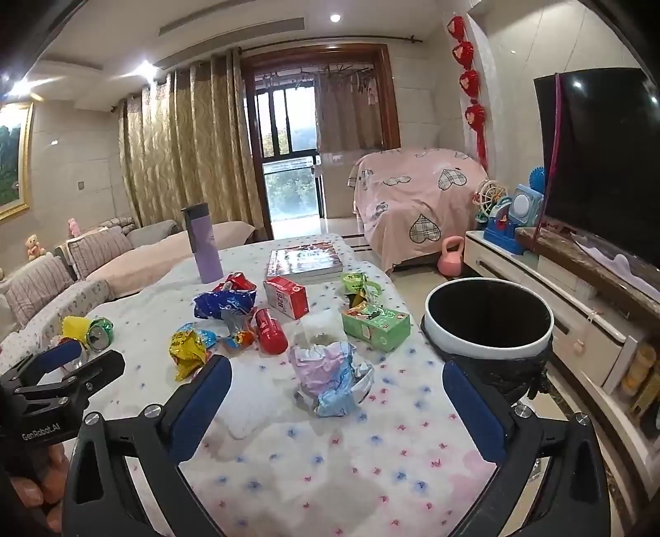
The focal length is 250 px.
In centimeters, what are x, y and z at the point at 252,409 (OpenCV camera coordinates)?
(-8.9, 13.4, 23.8)

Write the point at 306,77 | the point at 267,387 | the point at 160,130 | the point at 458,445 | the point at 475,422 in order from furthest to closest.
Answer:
the point at 306,77, the point at 160,130, the point at 267,387, the point at 458,445, the point at 475,422

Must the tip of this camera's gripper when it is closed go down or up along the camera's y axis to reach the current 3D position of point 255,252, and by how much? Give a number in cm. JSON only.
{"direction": "up", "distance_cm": 13.0}

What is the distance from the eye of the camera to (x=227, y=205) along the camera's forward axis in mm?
2212

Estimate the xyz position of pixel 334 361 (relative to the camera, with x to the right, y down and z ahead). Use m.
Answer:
(-0.001, 0.069, 0.219)

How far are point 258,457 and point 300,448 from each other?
0.130 feet

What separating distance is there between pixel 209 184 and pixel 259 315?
2.286 m

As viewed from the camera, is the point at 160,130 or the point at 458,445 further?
the point at 160,130

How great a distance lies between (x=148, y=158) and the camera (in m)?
1.882

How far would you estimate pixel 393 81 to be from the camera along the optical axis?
1.850 meters

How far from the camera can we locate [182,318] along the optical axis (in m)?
0.426

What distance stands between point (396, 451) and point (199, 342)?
0.277 m

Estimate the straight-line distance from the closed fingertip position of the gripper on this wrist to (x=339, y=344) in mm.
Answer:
104

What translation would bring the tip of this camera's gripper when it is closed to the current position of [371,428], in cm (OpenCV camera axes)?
(3.2, 9.8, 7.9)

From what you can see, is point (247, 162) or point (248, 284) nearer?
point (248, 284)

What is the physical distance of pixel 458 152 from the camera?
5.168 feet

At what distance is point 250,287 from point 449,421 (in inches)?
15.19

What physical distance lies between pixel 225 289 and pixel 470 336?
0.451m

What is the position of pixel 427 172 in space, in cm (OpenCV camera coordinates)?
(64.4, -77.7, 158.6)

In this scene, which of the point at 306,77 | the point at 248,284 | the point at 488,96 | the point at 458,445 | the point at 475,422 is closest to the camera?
the point at 475,422

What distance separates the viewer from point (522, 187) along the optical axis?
98.5 cm

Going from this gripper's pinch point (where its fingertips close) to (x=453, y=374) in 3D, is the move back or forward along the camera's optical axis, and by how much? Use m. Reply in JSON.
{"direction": "back", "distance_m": 0.037}

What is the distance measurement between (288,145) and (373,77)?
5.534ft

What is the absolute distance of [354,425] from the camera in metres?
0.212

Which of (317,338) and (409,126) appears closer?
(317,338)

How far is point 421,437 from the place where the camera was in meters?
0.189

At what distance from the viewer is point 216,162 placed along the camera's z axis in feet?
6.631
